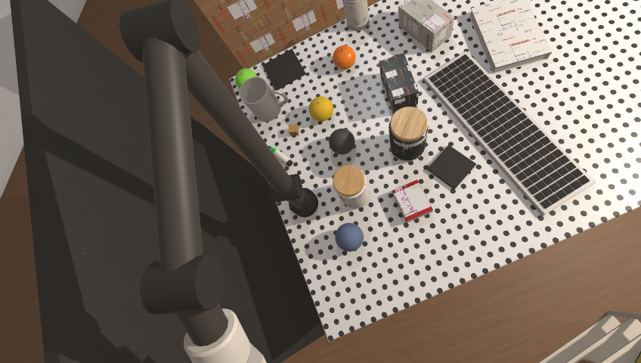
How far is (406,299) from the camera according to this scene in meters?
0.77

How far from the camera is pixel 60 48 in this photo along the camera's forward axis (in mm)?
656

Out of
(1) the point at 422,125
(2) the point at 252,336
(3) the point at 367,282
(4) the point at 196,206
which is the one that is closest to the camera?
(4) the point at 196,206

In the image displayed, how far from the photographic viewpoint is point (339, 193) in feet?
2.45

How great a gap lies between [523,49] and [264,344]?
996 millimetres

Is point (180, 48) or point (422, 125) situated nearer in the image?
point (180, 48)

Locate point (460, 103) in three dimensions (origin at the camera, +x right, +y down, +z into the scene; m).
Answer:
(0.349, -0.193, 0.856)

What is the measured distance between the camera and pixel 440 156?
0.84 metres

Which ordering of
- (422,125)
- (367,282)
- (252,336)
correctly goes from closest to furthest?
1. (422,125)
2. (367,282)
3. (252,336)

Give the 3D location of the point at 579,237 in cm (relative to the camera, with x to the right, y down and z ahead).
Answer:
(115.3, 24.7, 153.3)

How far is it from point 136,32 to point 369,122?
649 millimetres

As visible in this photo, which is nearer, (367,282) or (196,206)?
(196,206)

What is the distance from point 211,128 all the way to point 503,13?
1701 millimetres

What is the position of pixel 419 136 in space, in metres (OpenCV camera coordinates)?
(0.210, -0.096, 0.732)

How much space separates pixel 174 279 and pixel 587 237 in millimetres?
1793

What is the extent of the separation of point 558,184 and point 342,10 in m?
1.08

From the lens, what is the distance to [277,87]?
100.6 centimetres

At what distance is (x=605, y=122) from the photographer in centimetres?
78.6

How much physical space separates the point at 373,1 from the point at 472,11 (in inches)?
25.84

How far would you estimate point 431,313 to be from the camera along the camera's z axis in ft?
5.17

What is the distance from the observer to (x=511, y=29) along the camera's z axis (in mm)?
870

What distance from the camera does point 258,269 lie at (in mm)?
1109

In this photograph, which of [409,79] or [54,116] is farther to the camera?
[409,79]
